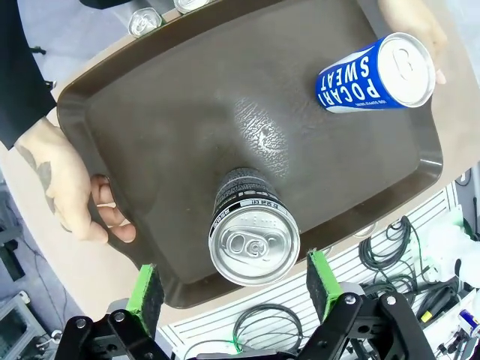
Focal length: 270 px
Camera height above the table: 500 millimetres
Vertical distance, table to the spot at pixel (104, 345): 428 millimetres
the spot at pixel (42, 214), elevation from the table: 0 millimetres
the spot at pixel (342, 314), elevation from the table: 420 millimetres
